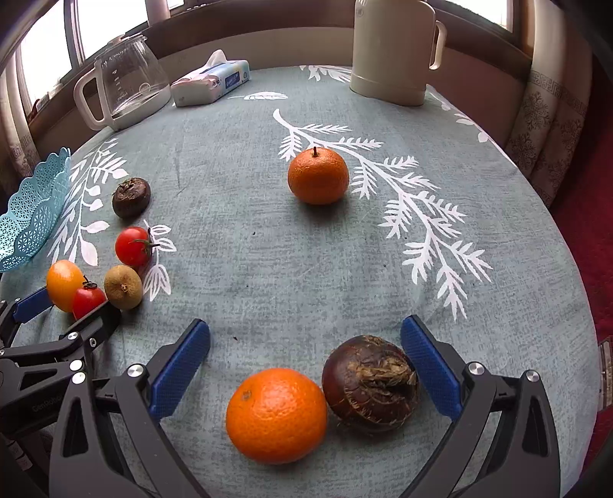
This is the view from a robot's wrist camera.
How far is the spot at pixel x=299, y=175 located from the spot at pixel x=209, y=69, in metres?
0.340 m
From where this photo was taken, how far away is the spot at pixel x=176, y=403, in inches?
2.6 in
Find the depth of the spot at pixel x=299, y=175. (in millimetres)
138 mm
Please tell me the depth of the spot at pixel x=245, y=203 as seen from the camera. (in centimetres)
16.0 cm
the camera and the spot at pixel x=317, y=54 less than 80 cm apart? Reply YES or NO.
YES
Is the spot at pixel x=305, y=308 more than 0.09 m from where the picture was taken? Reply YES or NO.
YES
